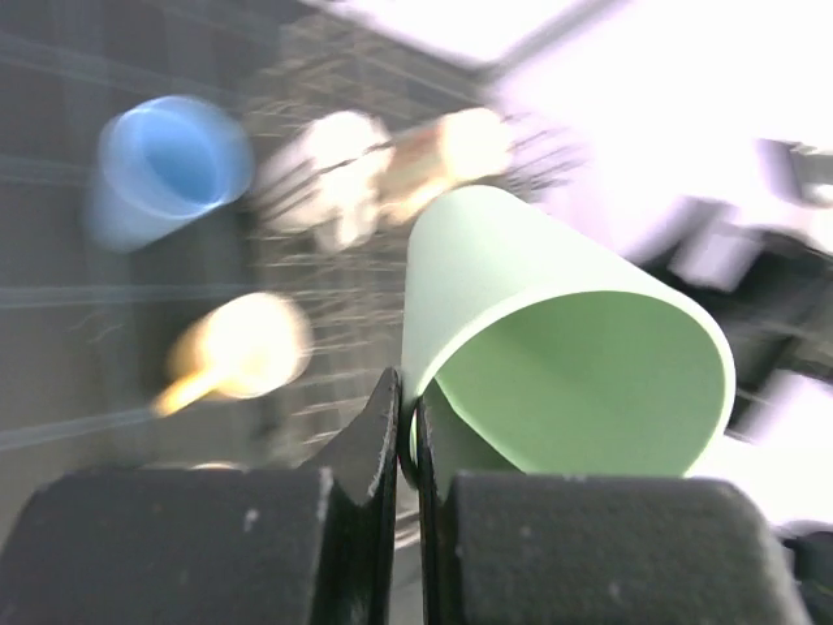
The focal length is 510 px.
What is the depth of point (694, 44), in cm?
75.4
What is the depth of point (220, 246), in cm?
53.4
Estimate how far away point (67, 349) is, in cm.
41.8
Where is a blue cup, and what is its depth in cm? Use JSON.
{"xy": [175, 156], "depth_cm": 42.3}
